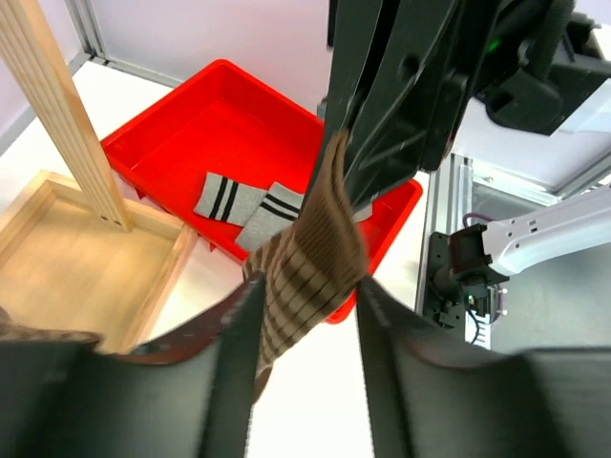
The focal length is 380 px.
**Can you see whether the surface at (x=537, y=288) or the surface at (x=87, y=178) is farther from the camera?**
the surface at (x=537, y=288)

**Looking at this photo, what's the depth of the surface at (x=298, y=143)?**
692 mm

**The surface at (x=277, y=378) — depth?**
515 mm

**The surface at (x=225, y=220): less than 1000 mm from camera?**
yes

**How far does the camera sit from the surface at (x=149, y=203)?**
587 mm

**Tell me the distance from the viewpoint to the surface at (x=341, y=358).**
545 mm

